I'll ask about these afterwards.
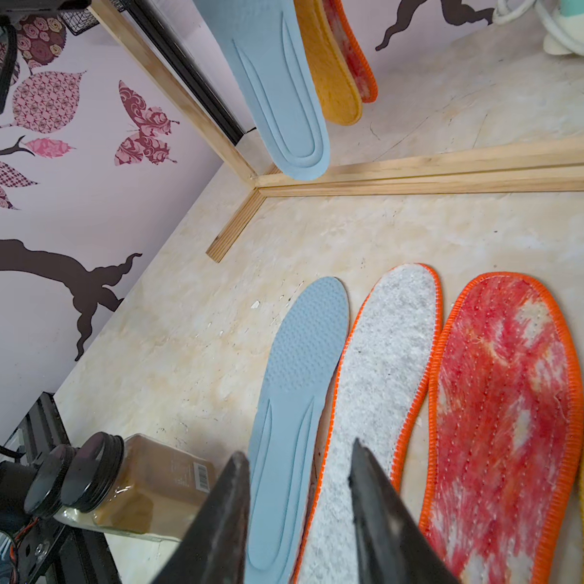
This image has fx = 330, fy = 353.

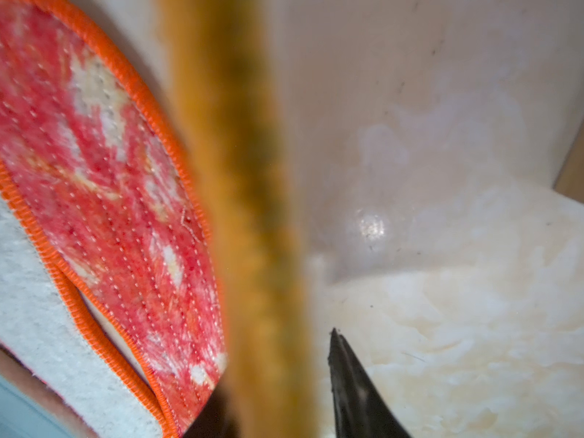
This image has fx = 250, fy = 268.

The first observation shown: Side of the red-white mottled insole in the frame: right.
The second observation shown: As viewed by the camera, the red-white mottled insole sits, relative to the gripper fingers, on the left.
